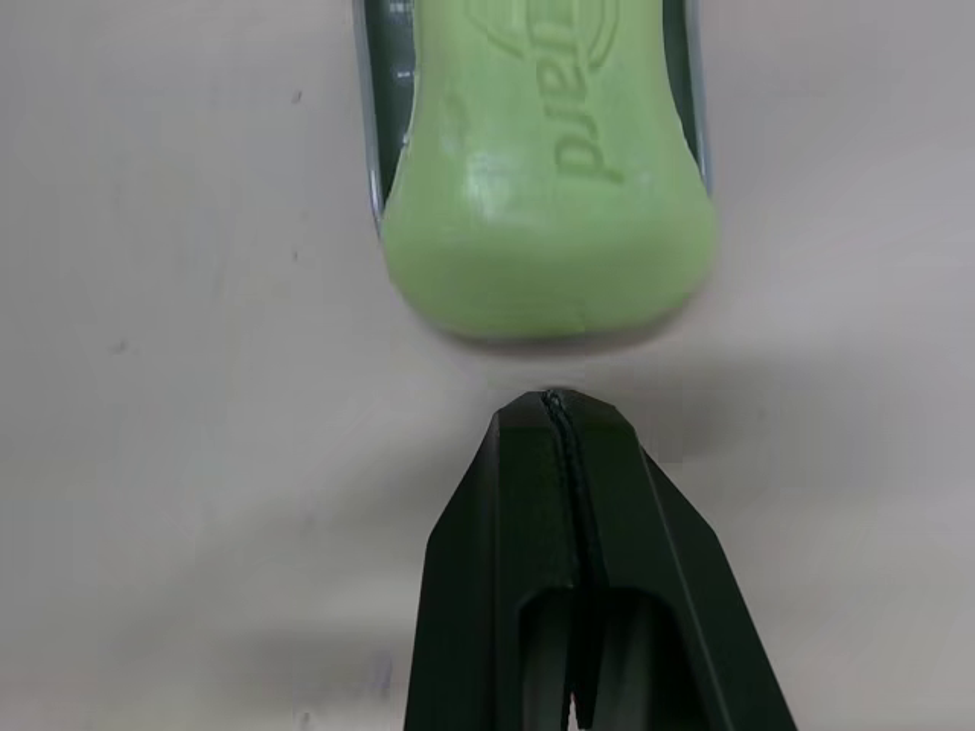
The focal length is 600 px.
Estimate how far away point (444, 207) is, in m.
0.077
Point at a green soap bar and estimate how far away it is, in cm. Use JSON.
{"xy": [550, 212], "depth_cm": 7.6}
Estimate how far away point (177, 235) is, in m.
0.100
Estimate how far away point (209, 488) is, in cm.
10.1
